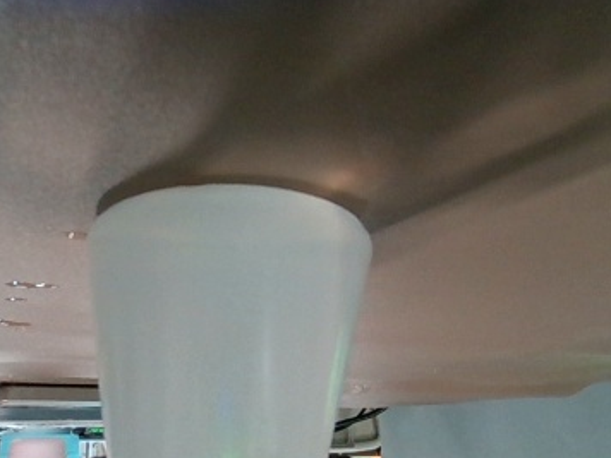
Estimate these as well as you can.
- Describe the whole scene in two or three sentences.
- A large, smooth, whitish cylinder-like object with tapering sides is seen close up against a brownish surface, and the view looks upside down. Soft shadows spread from it, and there are a few small shiny marks on the surface to the left. Along the bottom edge are some dark cables and partly visible background items, including something light blue and pink.
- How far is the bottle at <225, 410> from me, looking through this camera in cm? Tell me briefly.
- 12.9 cm or so.
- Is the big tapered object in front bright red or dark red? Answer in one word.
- White.
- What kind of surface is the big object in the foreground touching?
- It is touching a plain, brownish surface with a few small shiny marks.
